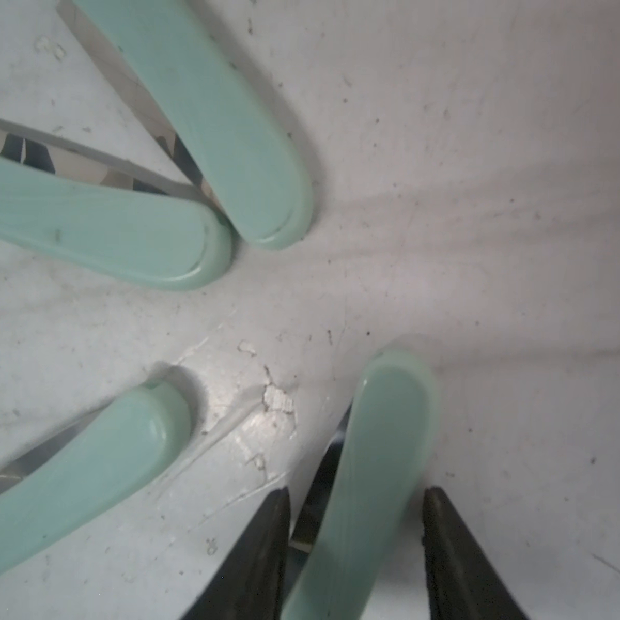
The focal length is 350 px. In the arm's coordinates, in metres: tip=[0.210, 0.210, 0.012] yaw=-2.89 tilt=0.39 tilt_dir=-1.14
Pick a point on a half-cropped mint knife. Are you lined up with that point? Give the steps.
Half-cropped mint knife: pixel (391, 419)
Going straight down, the gripper lands at: (358, 508)
Gap right in the picture: about 0.008 m
Gap up in the picture: about 0.025 m
Picture right, in the arm's axes = (cos(yaw), sin(yaw)) = (cos(-2.89), sin(-2.89)) = (-0.969, -0.249)
Picture up, in the arm's axes = (-sin(yaw), cos(yaw)) = (0.249, -0.969)
Move = gap right * picture right + gap up * picture up = 0.008 * (-0.969, -0.249) + 0.025 * (0.249, -0.969) = (-0.002, -0.026) m
Goal = tip + move = (0.210, 0.210) + (-0.002, -0.026) = (0.208, 0.184) m
Distance to move = sqrt((-0.002)^2 + (-0.026)^2) = 0.026 m
Lined up (within 0.02 m)? 0.026 >= 0.02, so no
